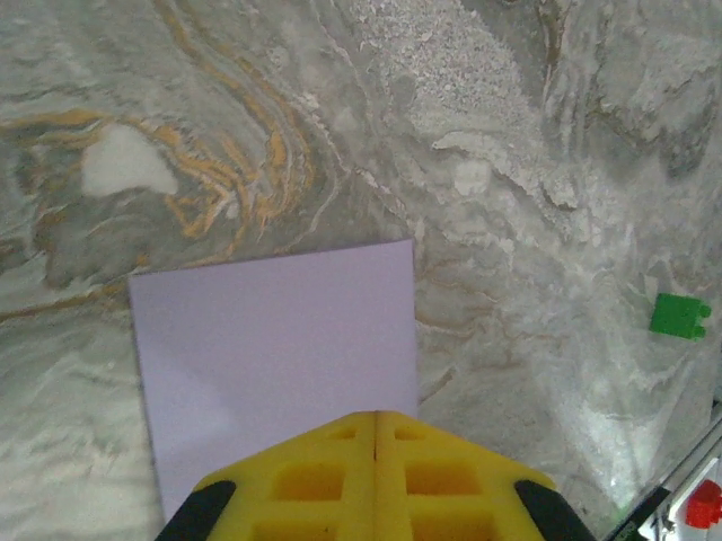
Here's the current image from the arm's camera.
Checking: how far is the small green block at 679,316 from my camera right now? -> 13.2 inches
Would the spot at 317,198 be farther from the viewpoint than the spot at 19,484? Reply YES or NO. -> YES
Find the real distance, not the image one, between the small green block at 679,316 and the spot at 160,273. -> 14.5 inches
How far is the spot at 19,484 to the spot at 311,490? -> 3.3 inches
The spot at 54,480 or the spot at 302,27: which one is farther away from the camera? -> the spot at 302,27
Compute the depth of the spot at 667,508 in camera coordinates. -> 16.9 inches
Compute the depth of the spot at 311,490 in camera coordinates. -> 2.9 inches
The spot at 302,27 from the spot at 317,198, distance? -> 2.0 inches
